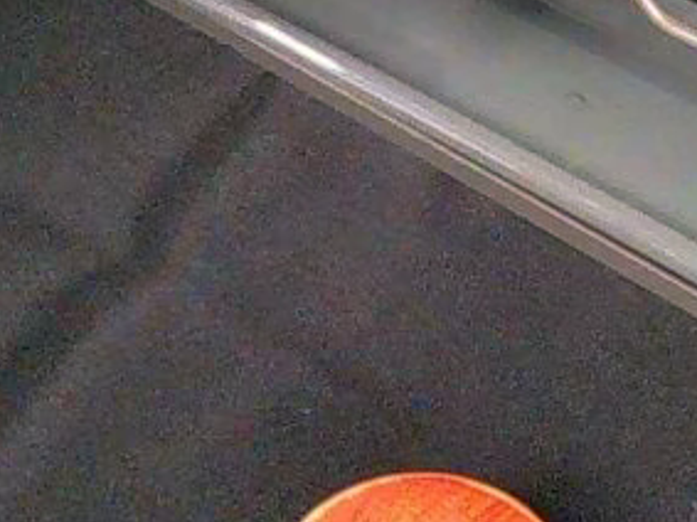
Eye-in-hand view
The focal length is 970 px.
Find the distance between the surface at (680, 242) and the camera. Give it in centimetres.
21.9 centimetres
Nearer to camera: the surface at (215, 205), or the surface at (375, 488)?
The surface at (375, 488)
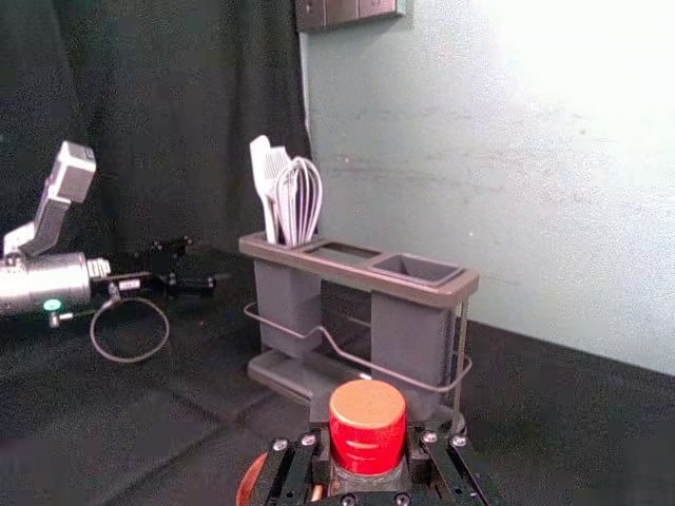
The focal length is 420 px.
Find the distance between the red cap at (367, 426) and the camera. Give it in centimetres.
12.1 centimetres
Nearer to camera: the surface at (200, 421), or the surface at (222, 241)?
The surface at (200, 421)
